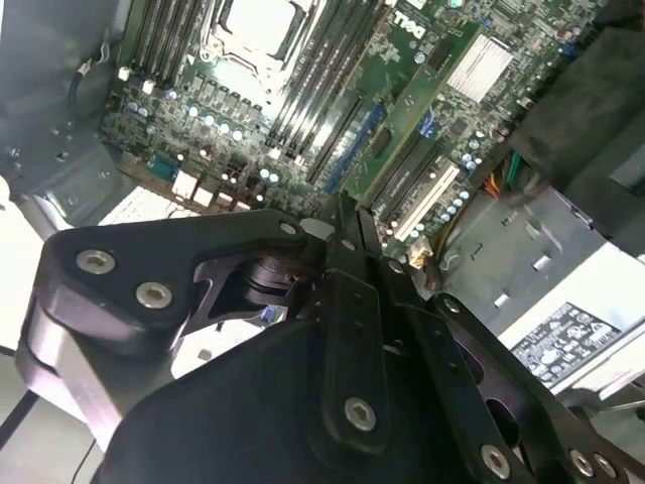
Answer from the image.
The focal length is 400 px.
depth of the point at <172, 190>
352 mm
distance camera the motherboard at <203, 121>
348 mm
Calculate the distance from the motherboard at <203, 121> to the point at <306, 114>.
92 mm
